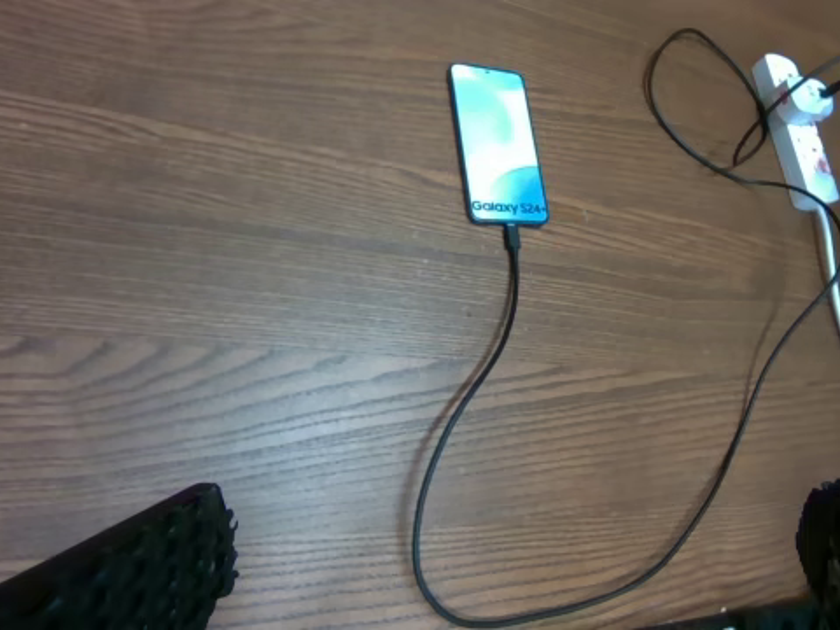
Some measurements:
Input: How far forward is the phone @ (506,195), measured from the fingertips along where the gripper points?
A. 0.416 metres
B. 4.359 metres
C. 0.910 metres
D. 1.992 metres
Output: A
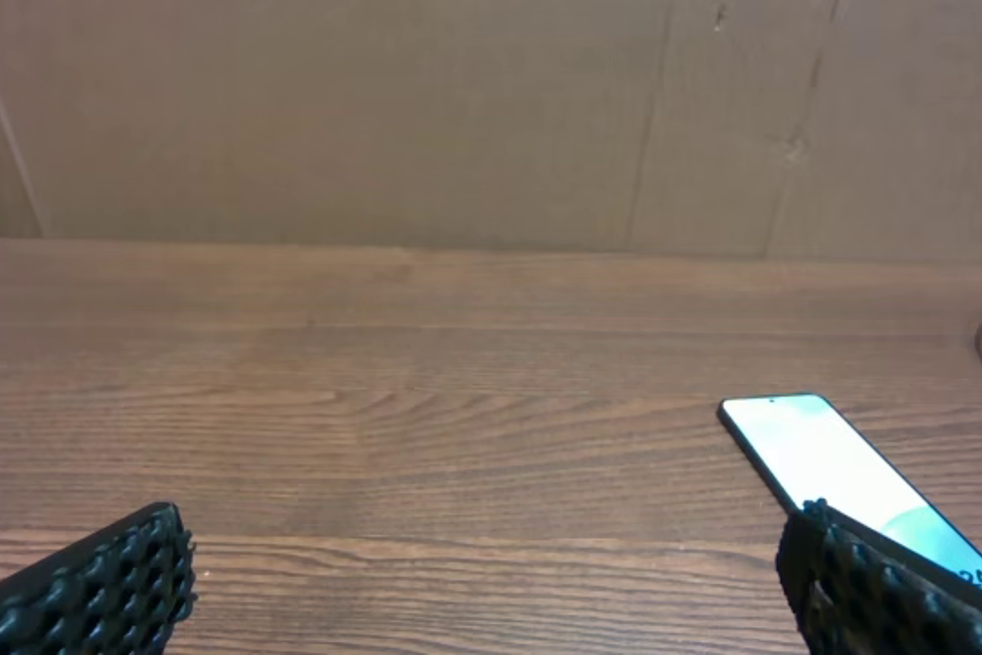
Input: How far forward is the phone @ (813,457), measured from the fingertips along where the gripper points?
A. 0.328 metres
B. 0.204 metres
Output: B
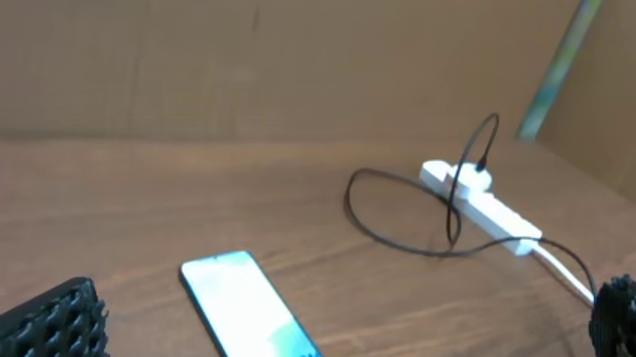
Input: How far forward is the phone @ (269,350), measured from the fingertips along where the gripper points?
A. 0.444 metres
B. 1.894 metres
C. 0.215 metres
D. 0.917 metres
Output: C
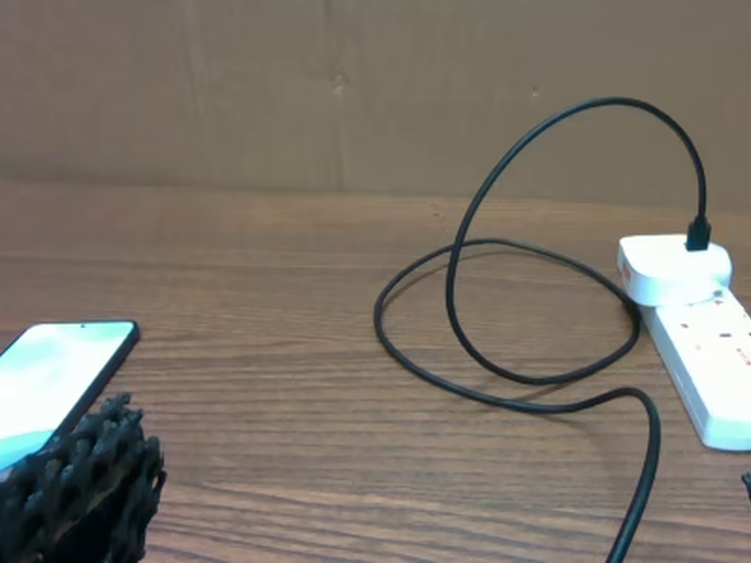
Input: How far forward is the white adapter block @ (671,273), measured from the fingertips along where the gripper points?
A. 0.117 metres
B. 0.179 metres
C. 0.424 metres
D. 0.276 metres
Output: D
